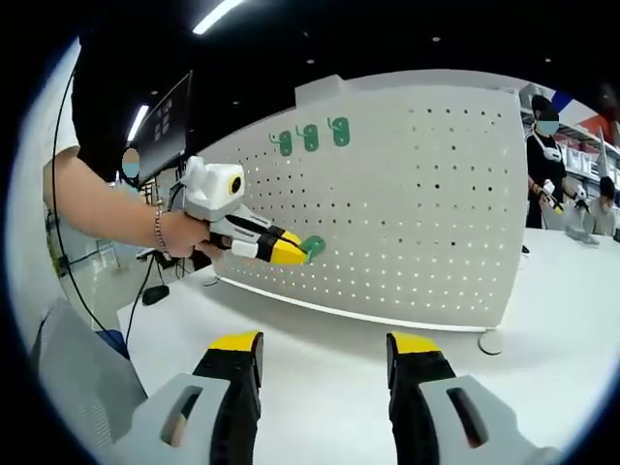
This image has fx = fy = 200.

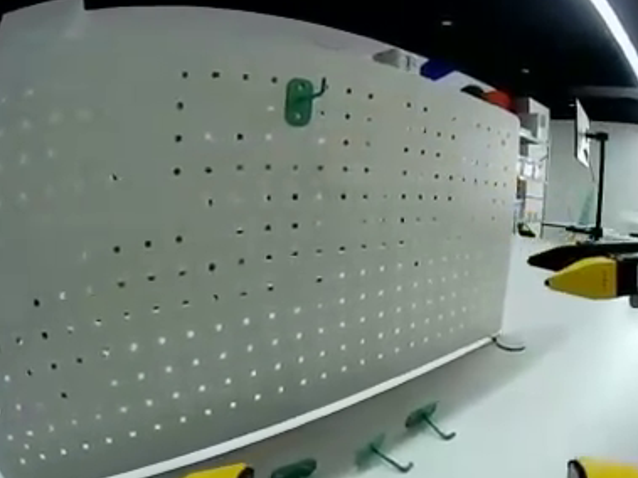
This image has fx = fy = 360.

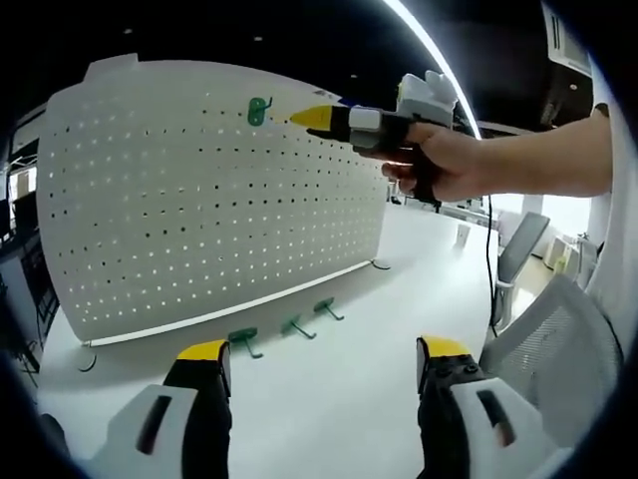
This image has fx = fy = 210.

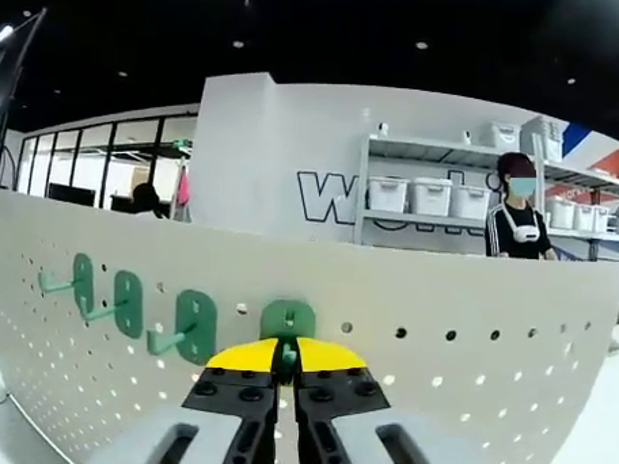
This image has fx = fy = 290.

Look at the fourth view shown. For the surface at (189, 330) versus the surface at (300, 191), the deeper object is the surface at (300, 191).
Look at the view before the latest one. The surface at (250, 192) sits 29.1 centimeters from the camera.
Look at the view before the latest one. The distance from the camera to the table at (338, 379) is 22.1 centimeters.
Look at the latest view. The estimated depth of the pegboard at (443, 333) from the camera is 12.3 centimeters.
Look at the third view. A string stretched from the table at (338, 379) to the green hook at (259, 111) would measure 37.7 centimeters.
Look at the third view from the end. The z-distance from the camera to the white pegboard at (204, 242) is 28.0 centimeters.
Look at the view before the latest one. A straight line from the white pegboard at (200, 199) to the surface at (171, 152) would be 7.7 centimeters long.
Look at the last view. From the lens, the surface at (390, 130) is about 248.0 centimeters away.
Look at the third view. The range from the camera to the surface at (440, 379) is 6.4 centimeters.
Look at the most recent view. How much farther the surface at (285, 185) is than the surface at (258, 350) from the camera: 253.6 centimeters.
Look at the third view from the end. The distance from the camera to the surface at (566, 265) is 25.7 centimeters.
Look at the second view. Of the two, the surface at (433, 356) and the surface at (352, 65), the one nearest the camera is the surface at (352, 65).
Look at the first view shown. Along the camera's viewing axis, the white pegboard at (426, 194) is 24.3 centimeters out.
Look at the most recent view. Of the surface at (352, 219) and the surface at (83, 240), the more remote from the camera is the surface at (352, 219).
